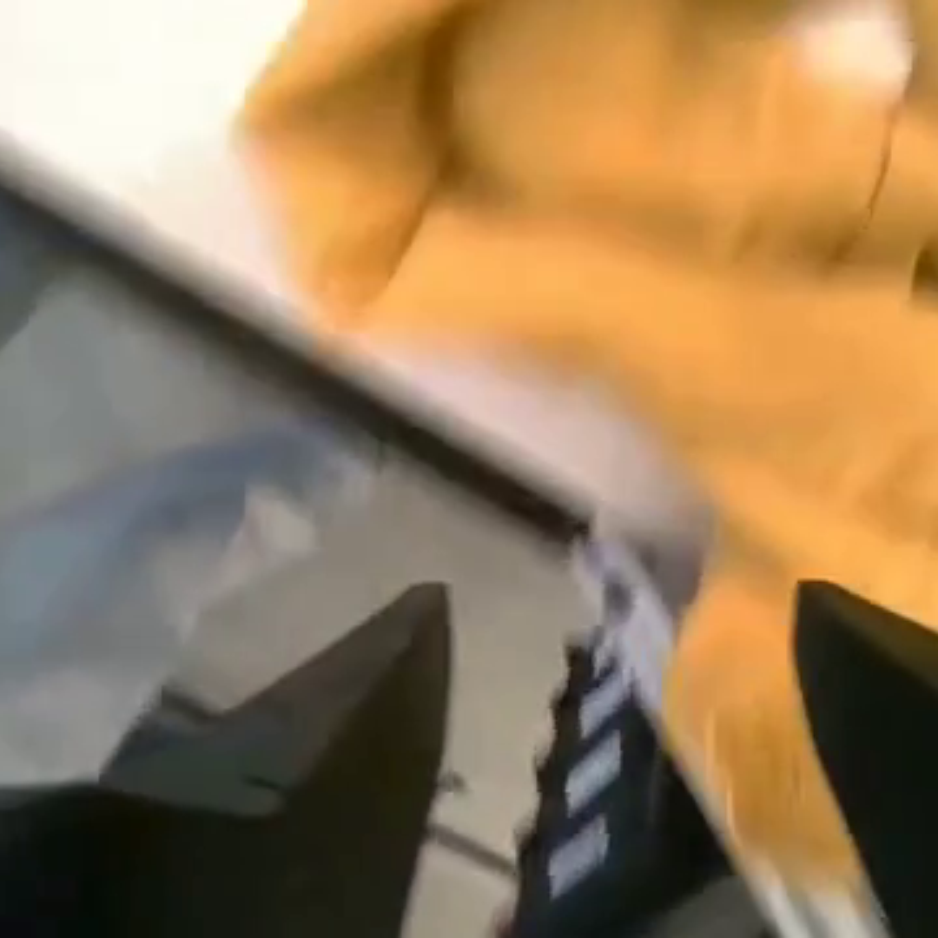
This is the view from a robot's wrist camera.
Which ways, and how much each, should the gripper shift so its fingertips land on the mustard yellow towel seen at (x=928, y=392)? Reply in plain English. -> In the end effector's own frame, reaching the mustard yellow towel seen at (x=928, y=392) takes a move of 6.5 cm to the right, 1.2 cm up and 6.7 cm forward.
